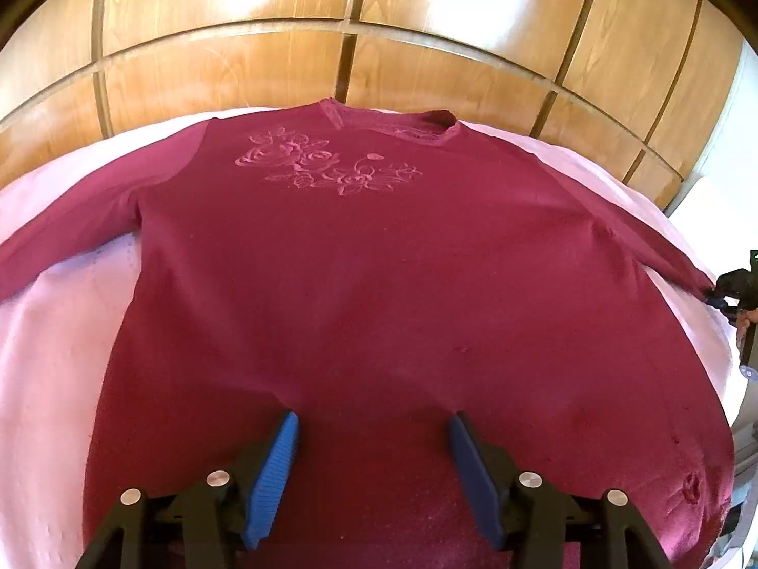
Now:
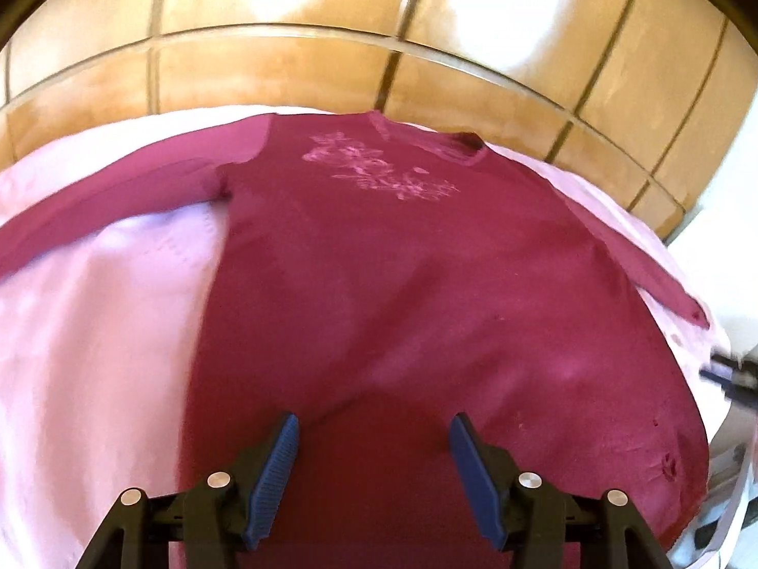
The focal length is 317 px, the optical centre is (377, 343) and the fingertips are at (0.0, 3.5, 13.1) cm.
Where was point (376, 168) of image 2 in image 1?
[319, 161]
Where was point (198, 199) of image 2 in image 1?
[123, 230]
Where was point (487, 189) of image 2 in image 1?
[459, 170]
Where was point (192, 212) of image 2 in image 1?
[118, 245]
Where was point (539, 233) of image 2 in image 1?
[525, 216]
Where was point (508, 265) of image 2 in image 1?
[489, 255]
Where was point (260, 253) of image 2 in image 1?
[173, 282]
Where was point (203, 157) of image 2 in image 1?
[127, 182]
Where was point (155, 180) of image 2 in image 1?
[81, 216]
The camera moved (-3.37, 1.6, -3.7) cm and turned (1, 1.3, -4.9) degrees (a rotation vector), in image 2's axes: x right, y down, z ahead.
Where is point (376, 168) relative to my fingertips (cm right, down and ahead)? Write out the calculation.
In image 1: (319, 161)
Lens distortion: too large to triangulate
Estimated depth ~ 22.6 cm
Right of the camera ~ 0.0 cm
Down from the camera ~ -14.1 cm
From the fingertips = (right, down, depth) - fingertips = (0.0, -14.1, 22.6) - (0.0, 3.5, 13.1) = (0.0, -17.6, 9.5) cm
Between the fingers? no
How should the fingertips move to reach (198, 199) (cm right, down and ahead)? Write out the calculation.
In image 1: (123, 230)
Lens distortion: too large to triangulate
Estimated depth ~ 17.2 cm
Right of the camera ~ -12.0 cm
Down from the camera ~ -9.7 cm
From the fingertips = (right, down, depth) - fingertips = (-12.0, -9.7, 17.2) - (0.0, 3.5, 13.1) = (-12.0, -13.2, 4.1) cm
Between the fingers? no
